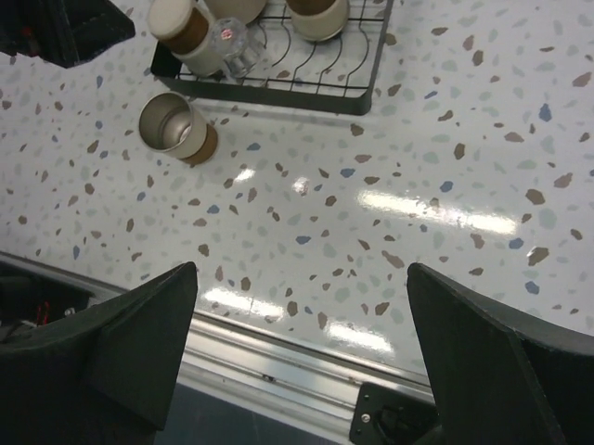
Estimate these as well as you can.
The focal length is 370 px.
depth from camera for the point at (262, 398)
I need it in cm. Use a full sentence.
From where the picture was taken, the point at (262, 398) is about 46 centimeters away.
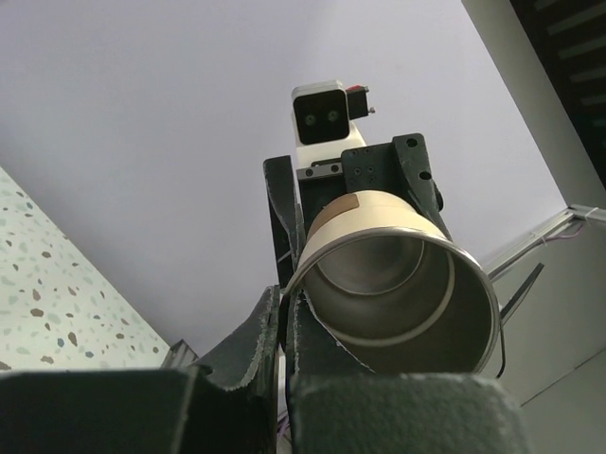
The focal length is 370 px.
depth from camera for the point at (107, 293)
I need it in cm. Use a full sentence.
From where the picture was taken, the point at (107, 293) is about 74 centimeters away.
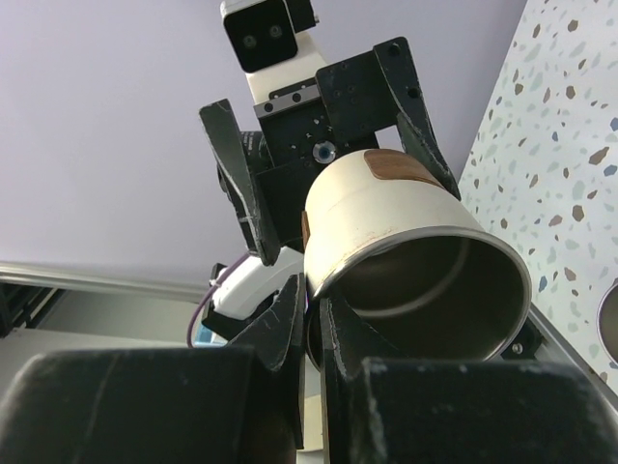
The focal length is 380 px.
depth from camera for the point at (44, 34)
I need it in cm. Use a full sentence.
From where the picture was taken, the point at (44, 34) is about 60 centimeters away.
